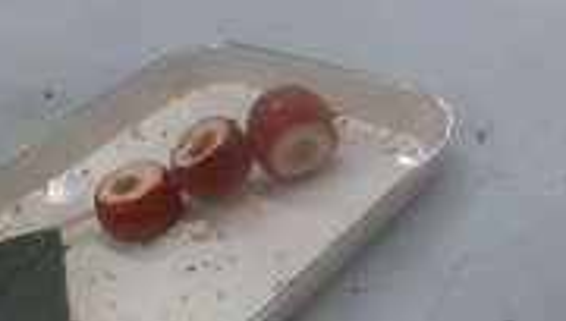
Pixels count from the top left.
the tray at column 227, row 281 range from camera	8.2 in
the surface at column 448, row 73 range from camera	11.3 in
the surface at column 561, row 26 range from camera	11.7 in
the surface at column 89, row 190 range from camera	10.6 in
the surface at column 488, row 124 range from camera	9.9 in
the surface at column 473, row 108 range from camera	10.4 in
